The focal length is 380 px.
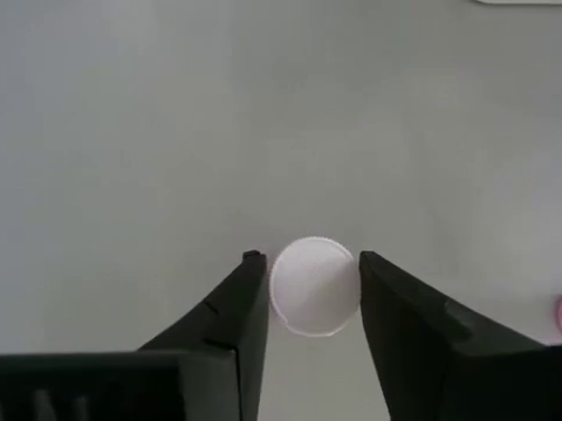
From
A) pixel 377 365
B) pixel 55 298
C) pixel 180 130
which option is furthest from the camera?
pixel 180 130

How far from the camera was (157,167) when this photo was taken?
16.0 cm

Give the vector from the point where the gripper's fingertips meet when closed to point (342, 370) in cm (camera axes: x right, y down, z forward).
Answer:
(1.3, 4.7, 4.4)

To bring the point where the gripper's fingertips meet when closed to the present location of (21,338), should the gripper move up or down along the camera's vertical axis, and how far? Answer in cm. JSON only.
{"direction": "down", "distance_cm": 3.0}

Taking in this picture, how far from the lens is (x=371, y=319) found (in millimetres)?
92

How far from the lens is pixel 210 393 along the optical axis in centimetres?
4.8

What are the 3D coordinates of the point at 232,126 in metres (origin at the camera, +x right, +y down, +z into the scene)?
(-0.022, -0.037, 0.168)

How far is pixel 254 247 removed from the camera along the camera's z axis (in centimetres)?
15.9

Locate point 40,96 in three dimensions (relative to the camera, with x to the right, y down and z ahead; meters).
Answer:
(-0.102, -0.048, 0.159)

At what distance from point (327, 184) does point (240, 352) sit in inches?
4.48

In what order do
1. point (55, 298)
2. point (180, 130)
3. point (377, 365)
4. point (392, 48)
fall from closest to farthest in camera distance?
point (377, 365) < point (55, 298) < point (180, 130) < point (392, 48)

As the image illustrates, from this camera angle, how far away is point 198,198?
0.160 meters

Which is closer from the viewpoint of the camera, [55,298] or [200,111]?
[55,298]

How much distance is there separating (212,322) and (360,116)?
0.452 feet

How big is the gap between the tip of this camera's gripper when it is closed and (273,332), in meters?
0.056

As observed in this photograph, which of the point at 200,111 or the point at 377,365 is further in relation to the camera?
the point at 200,111

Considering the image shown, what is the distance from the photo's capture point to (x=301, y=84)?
0.582 ft

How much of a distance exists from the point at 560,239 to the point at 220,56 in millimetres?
184

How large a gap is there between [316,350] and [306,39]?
5.63 inches

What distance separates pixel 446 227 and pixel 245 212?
0.302 ft

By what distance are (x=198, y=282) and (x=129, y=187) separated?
0.159ft

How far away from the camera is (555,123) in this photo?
193 millimetres

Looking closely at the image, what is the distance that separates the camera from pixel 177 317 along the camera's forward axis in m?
0.149

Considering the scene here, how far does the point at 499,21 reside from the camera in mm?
202

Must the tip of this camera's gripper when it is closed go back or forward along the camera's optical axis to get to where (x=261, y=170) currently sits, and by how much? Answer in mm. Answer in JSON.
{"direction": "forward", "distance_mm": 57}

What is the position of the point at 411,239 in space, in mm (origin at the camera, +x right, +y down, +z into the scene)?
(59, 13, 169)
